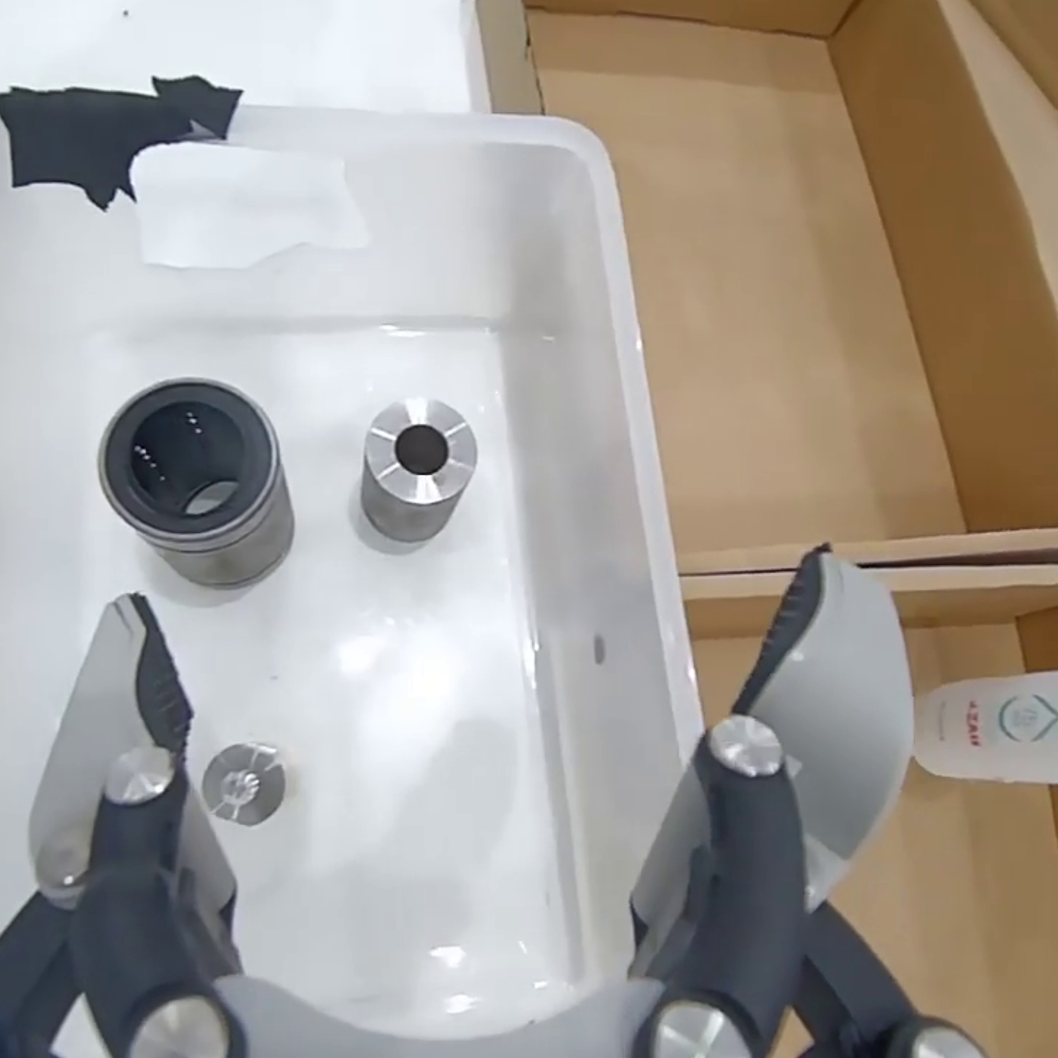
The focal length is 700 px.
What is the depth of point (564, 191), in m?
0.229
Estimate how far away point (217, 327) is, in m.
0.283
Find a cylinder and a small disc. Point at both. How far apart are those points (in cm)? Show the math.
Cylinder: pixel (420, 469), depth ≈ 24.8 cm
Small disc: pixel (244, 783), depth ≈ 20.7 cm
Difference in the image plane ≈ 11.1 cm
Depth difference = 24.8 − 20.7 = 4.1 cm
Distance = √(difference in the image plane² + depth difference²) = √(11.1² + 4.1²) = 11.8 cm
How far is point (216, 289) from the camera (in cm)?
26.3
